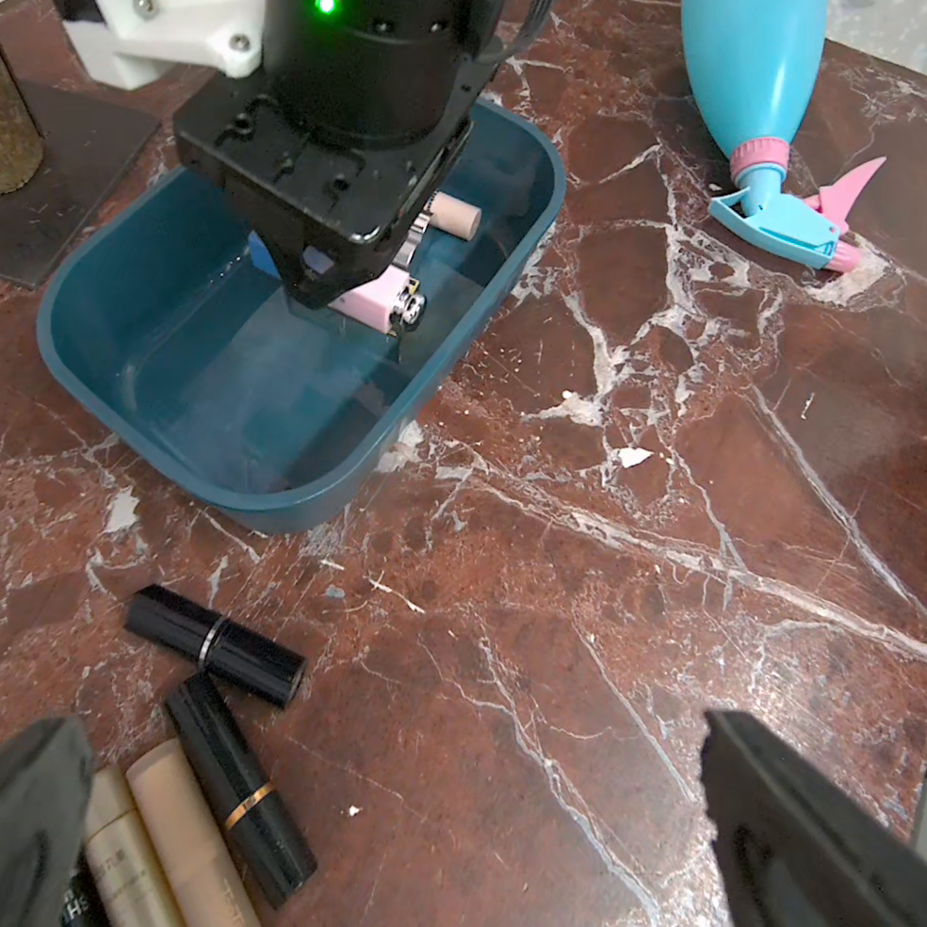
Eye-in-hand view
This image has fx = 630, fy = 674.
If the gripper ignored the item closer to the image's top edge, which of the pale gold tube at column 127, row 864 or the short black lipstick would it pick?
the pale gold tube
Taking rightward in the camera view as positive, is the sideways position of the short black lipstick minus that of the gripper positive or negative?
negative
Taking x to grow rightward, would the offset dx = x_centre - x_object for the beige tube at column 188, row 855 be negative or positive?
positive
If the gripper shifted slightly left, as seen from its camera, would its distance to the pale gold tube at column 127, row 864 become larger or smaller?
smaller
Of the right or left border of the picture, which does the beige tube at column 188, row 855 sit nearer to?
left
